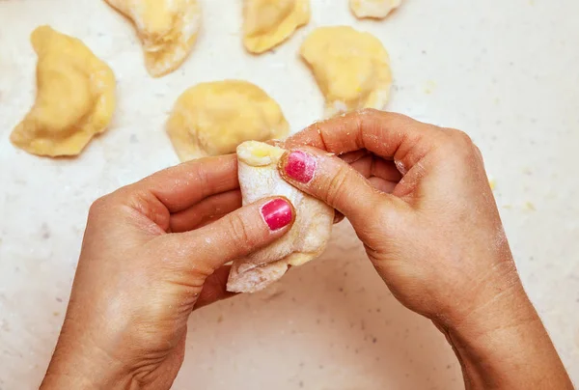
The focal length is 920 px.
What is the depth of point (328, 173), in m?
0.415
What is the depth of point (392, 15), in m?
0.539
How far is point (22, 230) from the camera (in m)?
0.511
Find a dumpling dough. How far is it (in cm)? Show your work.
Position in the image: (294, 239)
Edges: (273, 147), (279, 278)
Size in pixels = sqrt((279 - 273)^2 + (278 - 147)^2) = 131 px
Real size ≈ 6.2 cm
Distance = focal length * real size / size in pixels = 920 * 6.2 / 131 = 43.5 cm
